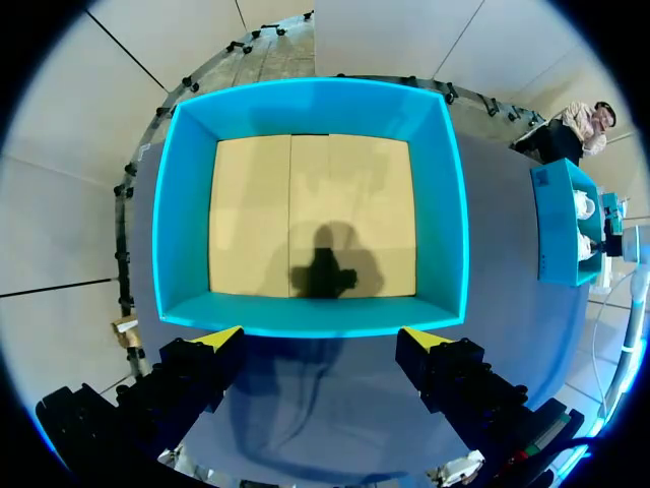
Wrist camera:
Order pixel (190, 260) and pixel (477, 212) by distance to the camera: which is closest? Pixel (190, 260)
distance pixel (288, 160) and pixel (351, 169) About 10.7 centimetres
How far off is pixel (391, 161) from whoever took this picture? About 33.8 centimetres
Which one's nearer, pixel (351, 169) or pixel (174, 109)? Pixel (351, 169)
